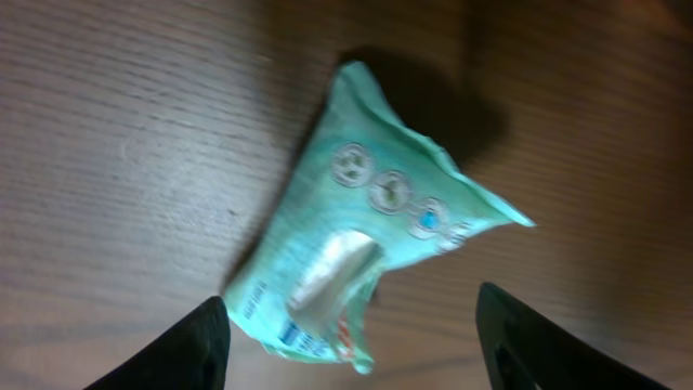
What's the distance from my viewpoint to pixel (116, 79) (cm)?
11.7
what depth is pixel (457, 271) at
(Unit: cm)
18.1
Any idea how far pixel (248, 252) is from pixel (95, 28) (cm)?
9.9
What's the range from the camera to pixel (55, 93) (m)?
0.116
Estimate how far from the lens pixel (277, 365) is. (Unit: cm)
19.6
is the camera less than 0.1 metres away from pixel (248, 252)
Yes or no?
No.
